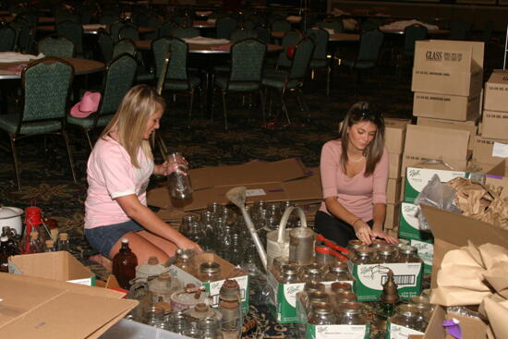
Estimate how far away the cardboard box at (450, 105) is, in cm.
394.3
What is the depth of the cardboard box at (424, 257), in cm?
352.0
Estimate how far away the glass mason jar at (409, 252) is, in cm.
303.7
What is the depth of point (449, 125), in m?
3.918
